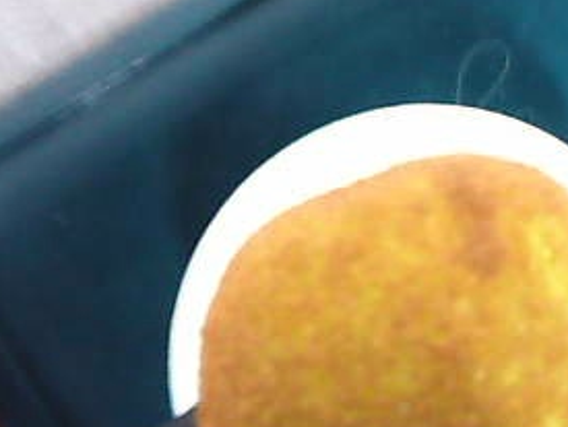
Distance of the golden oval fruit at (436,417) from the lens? Approximately 3.8in.
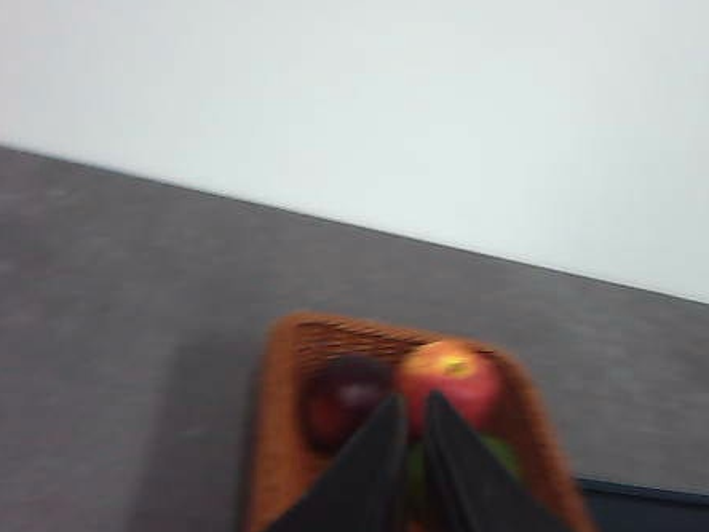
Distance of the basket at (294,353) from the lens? Approximately 19.7in.
